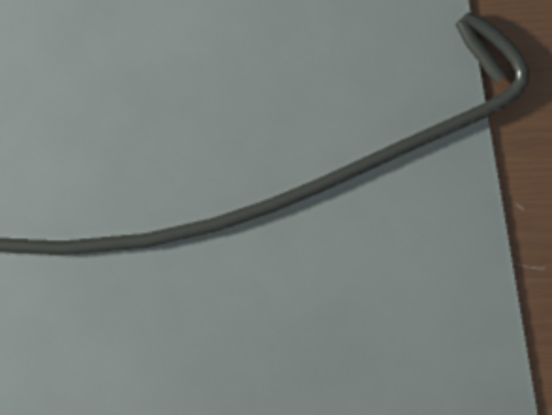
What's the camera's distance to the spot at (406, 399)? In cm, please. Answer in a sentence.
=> The spot at (406, 399) appears at a camera distance of 44 cm.
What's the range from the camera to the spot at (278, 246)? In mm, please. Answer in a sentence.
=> Relative to the camera, the spot at (278, 246) sits at a depth of 440 mm.
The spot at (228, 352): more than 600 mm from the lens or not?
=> No.
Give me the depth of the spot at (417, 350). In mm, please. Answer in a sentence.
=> The depth of the spot at (417, 350) is 443 mm.
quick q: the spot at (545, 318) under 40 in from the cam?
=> Yes.
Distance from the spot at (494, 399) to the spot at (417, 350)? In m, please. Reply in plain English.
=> Straight-line distance, the spot at (417, 350) to the spot at (494, 399): 0.04 m.
